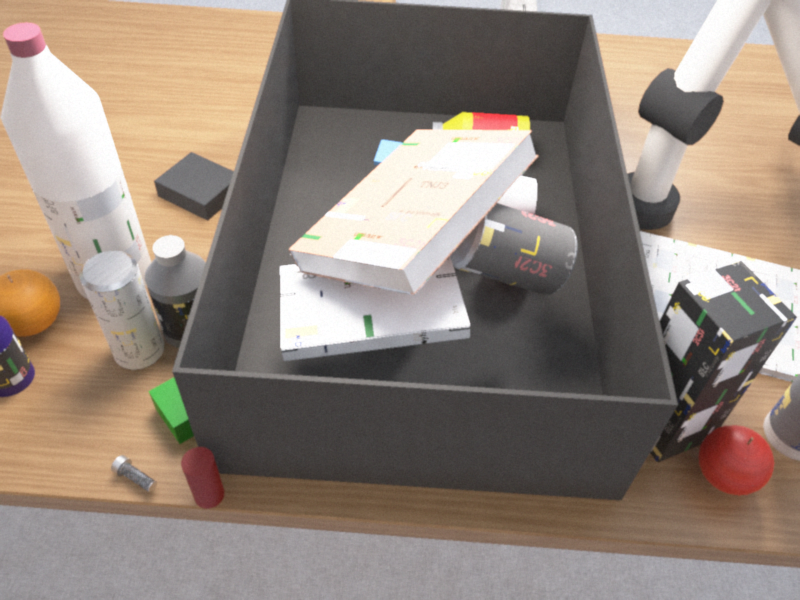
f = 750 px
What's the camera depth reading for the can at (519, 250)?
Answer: 71.8 cm
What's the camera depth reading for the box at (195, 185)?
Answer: 94.6 cm
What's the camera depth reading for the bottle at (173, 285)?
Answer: 74.5 cm
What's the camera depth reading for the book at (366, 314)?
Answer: 70.1 cm
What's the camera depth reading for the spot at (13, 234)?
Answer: 91.8 cm
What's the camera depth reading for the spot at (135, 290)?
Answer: 71.7 cm
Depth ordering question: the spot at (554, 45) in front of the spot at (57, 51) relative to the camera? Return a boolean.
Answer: true
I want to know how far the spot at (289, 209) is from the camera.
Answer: 95.9 cm
